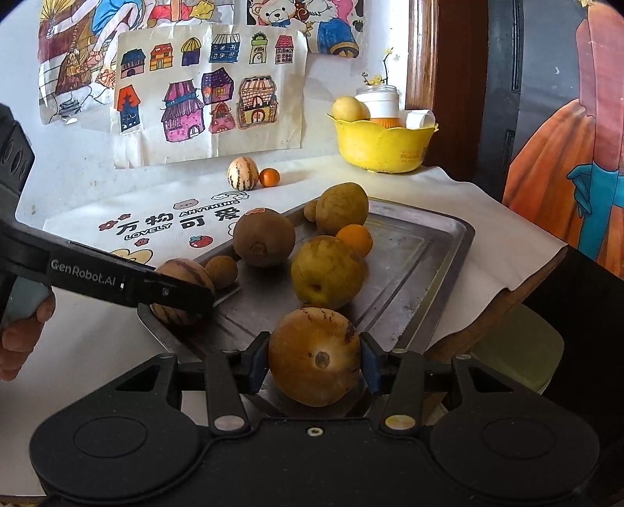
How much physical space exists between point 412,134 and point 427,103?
15.8 centimetres

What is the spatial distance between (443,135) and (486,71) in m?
0.256

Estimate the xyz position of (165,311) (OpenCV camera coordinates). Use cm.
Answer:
(-10.1, 2.9, 17.9)

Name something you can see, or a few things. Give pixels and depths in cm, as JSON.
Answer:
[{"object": "brown-gold fruit", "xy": [314, 347], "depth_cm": 11.8}]

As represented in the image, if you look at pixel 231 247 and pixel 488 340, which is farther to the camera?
pixel 488 340

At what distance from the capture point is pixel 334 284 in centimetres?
18.4

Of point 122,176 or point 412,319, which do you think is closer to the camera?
point 412,319

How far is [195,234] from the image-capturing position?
31.9 cm

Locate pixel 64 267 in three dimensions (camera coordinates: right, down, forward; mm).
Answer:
(-108, -1, 92)

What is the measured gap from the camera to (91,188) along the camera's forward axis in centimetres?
40.3

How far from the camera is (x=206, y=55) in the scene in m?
0.381

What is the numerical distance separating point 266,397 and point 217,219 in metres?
0.258

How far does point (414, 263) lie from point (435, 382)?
0.189m

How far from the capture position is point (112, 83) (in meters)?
0.329

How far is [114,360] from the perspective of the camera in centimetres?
16.6

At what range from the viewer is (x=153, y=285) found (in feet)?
0.439

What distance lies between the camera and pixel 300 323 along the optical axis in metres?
0.125

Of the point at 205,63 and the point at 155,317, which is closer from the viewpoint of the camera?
the point at 155,317
